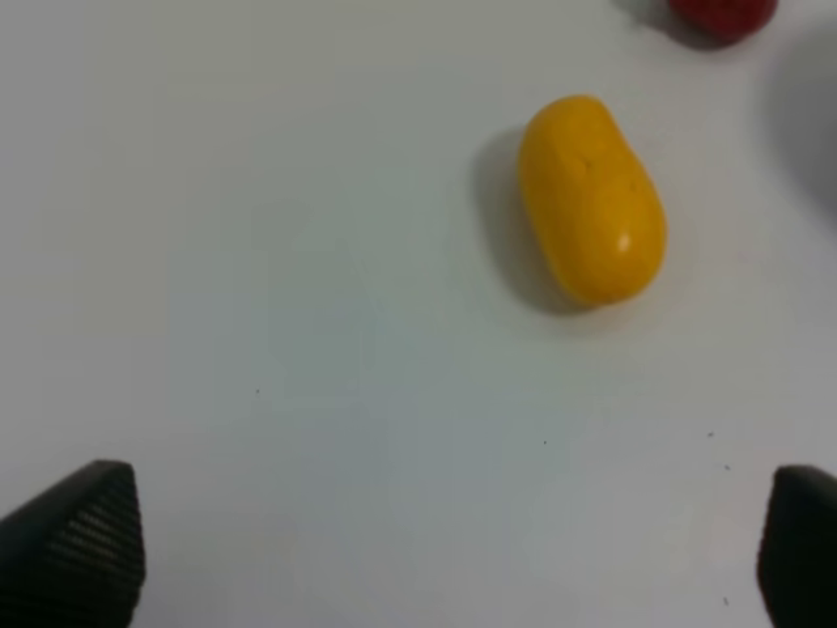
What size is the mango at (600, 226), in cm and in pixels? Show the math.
True size ≈ 10.2 cm
Opposite edges: (550, 103), (629, 296)
Apparent size = √((629 − 550)² + (296 − 103)²) = 209 px
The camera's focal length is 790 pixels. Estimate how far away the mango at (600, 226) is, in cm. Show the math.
Distance = focal length × true size / apparent size = 790 × 10.2 / 209 = 38.6 cm
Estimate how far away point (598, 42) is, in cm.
48.7
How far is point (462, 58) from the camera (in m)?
0.48
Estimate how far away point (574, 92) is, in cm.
46.6
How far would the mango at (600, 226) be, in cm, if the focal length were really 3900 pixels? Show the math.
Distance = focal length × true size / apparent size = 3900 × 10.2 / 209 = 190.3 cm
